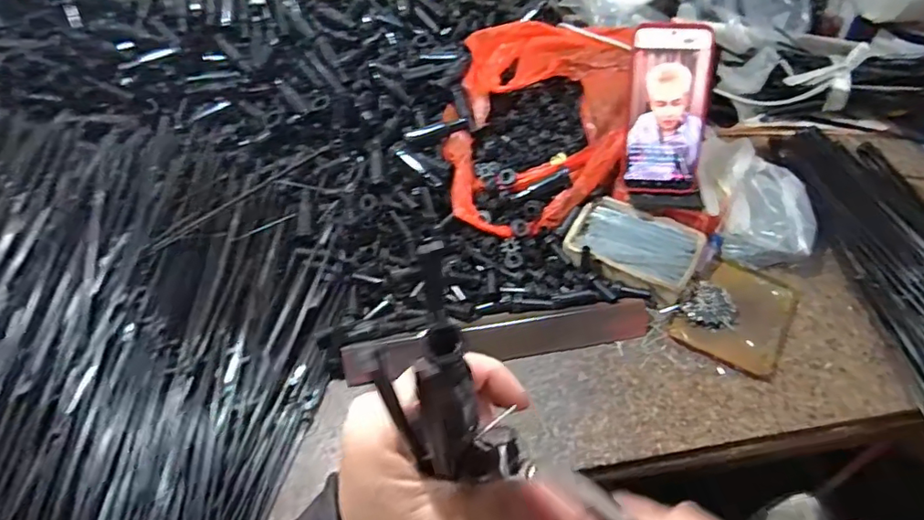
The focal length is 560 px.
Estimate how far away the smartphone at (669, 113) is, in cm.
56.3
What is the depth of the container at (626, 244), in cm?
58.3
